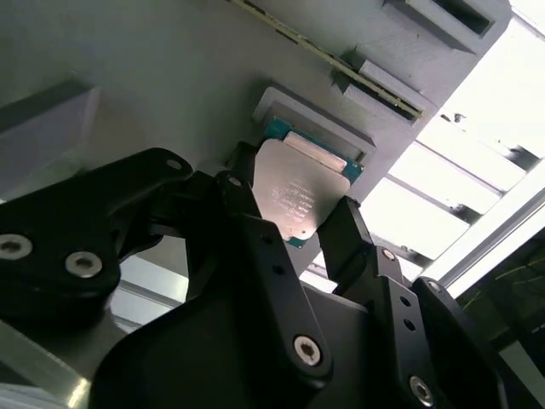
Q1. Could you figure out which of the cpu @ (297,191) and the spot at (470,296) is farther away? Answer in a sentence.
A1. Of the cpu @ (297,191) and the spot at (470,296), the one farther from the camera is the spot at (470,296).

Q2. The spot at (438,267) or the spot at (27,141): which one is nearer the camera? Answer in a sentence.
A2. The spot at (438,267) and the spot at (27,141) differ in depth, and the closer of them is the spot at (27,141).

Q3. the spot at (196,273) or the spot at (225,151) nearer to camera
Answer in a sentence.
A3. From the camera's viewpoint, the closer of the spot at (196,273) and the spot at (225,151) is the spot at (196,273).

